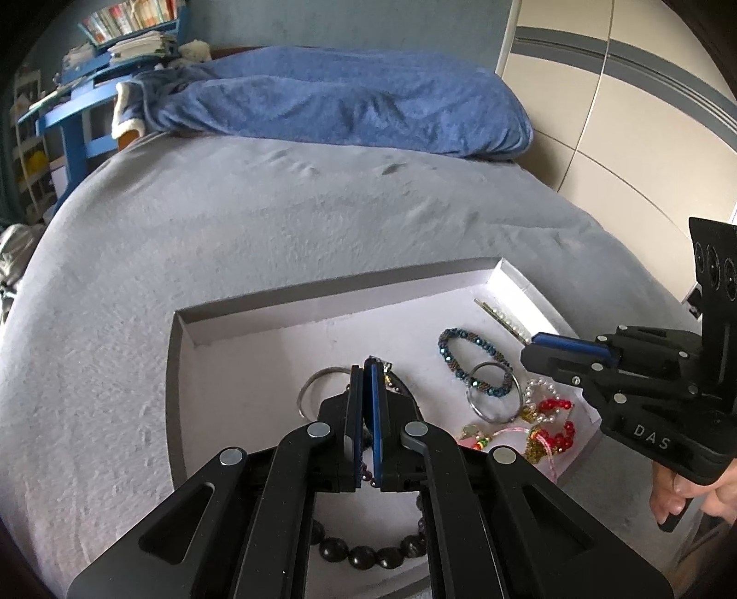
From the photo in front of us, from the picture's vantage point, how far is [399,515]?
0.399 feet

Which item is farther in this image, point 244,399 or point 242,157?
point 242,157

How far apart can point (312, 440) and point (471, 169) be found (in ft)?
2.569

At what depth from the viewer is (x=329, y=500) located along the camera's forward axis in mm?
124

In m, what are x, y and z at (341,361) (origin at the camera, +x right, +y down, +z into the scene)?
(-0.019, 0.038, 0.191)

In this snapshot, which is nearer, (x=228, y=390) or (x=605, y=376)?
(x=605, y=376)

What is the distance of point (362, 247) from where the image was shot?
302 millimetres

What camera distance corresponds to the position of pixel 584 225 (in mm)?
558

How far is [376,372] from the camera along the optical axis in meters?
0.109

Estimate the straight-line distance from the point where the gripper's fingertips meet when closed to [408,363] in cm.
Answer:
7.3

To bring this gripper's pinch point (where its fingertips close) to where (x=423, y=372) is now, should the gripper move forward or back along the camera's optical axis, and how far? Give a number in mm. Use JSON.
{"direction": "forward", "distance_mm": 63}

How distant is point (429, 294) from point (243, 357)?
162mm

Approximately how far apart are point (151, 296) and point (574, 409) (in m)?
0.379

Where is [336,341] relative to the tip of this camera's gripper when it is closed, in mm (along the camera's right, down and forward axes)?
(-23, -9, 71)

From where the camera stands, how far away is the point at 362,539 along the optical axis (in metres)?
0.109

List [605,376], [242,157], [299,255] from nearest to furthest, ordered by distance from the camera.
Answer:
[605,376] → [299,255] → [242,157]

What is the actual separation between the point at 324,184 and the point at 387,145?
17.57 inches

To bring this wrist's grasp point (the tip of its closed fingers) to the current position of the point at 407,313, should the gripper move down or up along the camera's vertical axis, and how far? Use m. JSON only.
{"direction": "up", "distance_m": 0.028}

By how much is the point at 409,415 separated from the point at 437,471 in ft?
0.092

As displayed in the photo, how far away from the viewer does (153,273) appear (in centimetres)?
21.8

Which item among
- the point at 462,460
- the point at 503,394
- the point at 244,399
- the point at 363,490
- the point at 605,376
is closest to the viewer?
the point at 462,460

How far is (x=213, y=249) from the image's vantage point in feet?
0.850

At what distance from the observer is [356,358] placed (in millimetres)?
194

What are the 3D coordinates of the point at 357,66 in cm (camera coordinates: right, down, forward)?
(-3.8, -81.8, 71.7)

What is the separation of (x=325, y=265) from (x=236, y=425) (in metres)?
0.170

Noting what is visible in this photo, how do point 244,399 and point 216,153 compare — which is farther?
point 216,153

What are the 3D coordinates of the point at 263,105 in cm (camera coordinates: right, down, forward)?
(-29.4, -55.6, 60.8)
